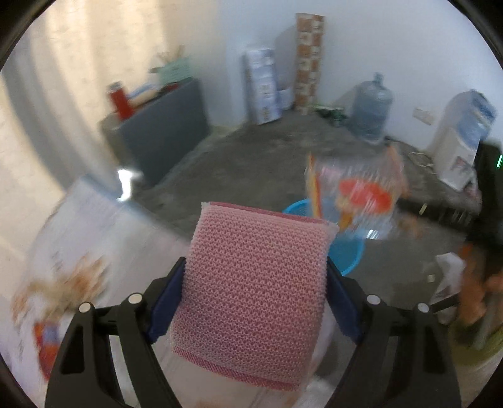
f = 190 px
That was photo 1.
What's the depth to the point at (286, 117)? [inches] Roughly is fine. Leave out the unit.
49
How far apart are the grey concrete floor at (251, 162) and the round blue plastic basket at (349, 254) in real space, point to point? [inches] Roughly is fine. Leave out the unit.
27
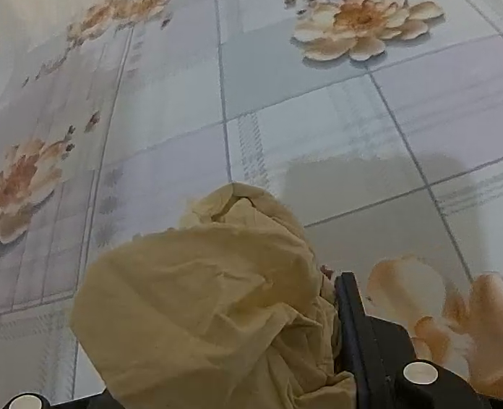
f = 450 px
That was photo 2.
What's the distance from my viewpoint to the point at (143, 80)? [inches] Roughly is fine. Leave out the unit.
14
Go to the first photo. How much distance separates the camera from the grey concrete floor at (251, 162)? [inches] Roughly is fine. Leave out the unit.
38
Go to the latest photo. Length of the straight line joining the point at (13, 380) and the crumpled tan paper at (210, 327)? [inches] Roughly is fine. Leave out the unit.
8
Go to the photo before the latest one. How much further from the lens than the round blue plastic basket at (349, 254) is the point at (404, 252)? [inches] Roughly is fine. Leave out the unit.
6
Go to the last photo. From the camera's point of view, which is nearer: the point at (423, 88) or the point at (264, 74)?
point at (423, 88)
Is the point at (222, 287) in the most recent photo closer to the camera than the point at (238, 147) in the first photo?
Yes.
